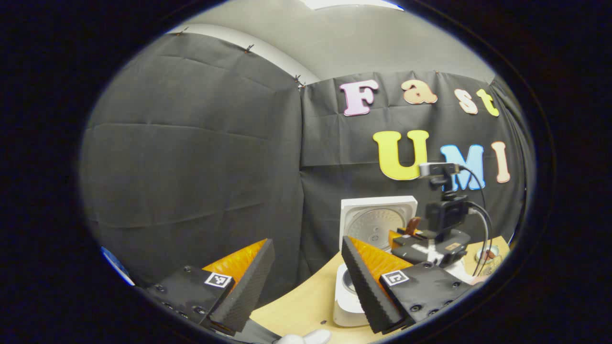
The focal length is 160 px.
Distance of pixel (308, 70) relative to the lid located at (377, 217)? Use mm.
3231 mm
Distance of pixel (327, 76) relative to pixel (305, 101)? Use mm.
2162 mm
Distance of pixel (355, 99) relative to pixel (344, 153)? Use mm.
506 mm
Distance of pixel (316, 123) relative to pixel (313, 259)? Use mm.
1229 mm
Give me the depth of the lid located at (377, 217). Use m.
0.441 m
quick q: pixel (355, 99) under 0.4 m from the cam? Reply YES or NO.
NO
